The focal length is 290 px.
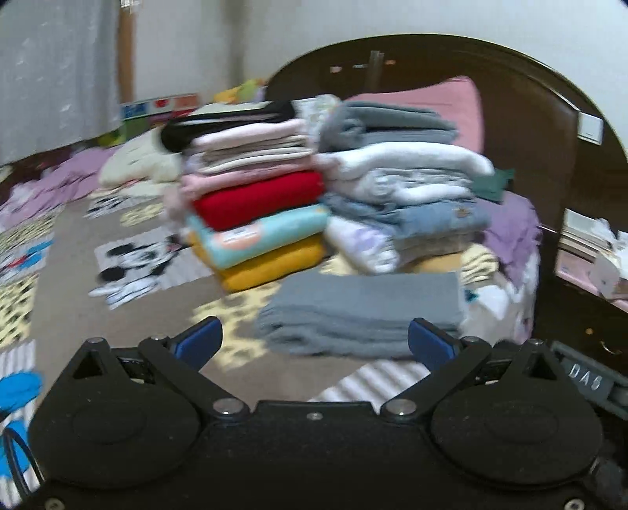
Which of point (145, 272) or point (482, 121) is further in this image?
point (482, 121)

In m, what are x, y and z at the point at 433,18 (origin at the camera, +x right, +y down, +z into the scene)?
(0.436, -0.863, 0.748)

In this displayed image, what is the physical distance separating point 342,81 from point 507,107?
2.175 feet

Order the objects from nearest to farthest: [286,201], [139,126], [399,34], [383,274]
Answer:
[383,274] < [286,201] < [399,34] < [139,126]

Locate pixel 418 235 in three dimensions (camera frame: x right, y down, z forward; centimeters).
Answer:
(12.0, -2.0, 32.4)

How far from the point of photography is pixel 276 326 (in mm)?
305

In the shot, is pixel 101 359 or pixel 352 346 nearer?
pixel 101 359

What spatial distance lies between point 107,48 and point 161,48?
360 millimetres

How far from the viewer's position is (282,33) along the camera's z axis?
1276mm

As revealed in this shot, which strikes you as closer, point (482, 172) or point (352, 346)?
point (352, 346)

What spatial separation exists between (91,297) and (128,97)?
1.51 m

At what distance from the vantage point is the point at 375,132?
36.7cm

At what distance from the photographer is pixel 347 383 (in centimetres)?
26.9

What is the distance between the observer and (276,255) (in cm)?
42.0

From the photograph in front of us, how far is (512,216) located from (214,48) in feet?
6.34

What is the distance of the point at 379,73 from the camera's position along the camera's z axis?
926 millimetres

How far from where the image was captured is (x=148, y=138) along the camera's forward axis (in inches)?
37.49

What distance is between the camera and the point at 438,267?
0.38 metres

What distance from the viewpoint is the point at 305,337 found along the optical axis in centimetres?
28.9

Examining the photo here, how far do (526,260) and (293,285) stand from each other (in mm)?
475

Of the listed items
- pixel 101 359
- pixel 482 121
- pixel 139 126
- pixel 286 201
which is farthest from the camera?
pixel 139 126

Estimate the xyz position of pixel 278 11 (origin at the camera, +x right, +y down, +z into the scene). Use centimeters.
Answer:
(-20.5, -135.8, 121.7)

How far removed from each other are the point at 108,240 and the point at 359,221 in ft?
1.90
